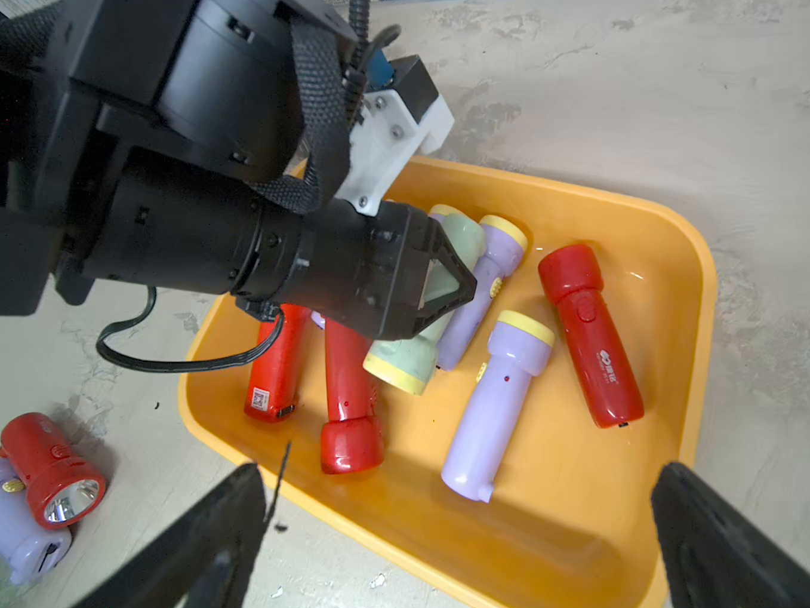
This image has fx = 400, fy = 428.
Operator: Say whether the arm needs to shift left or right to align with the pale green flashlight near [422, 355].
Robot: Left
Operator: How far in the gripper's pointing direction does the pale green flashlight near [422, 355] lie beyond the fingertips?
Robot: ~163 mm
